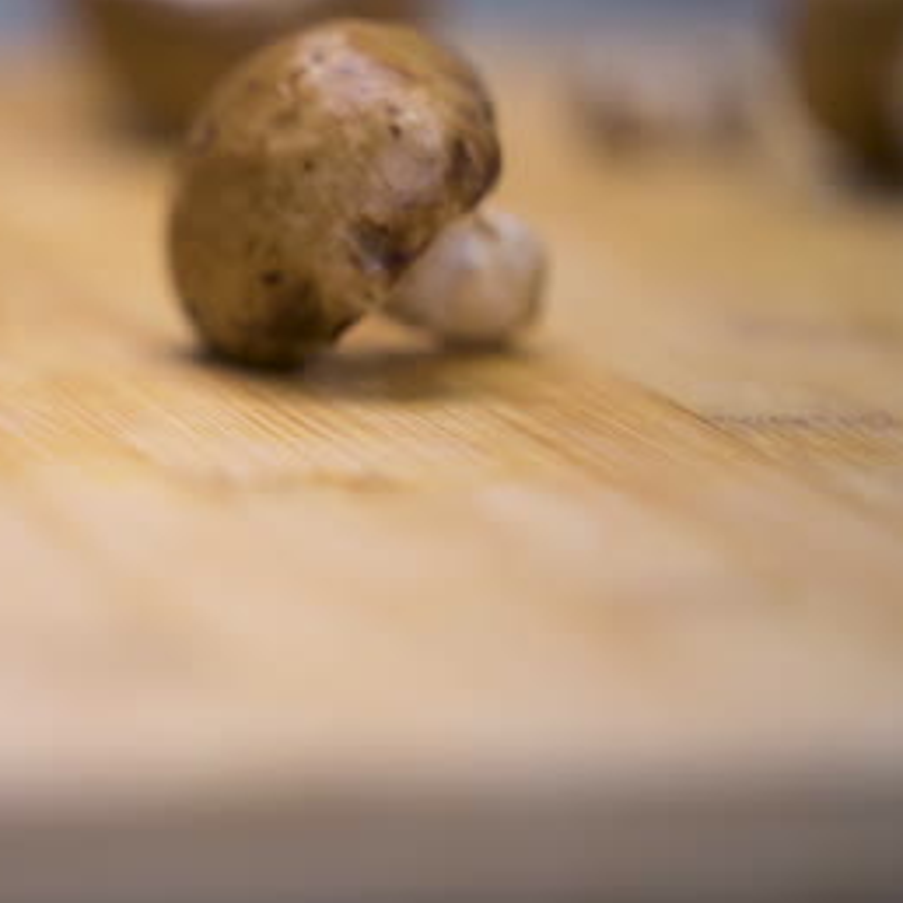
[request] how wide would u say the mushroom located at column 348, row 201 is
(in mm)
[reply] 35 mm.
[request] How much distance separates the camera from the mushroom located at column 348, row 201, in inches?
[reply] 13.7 in.
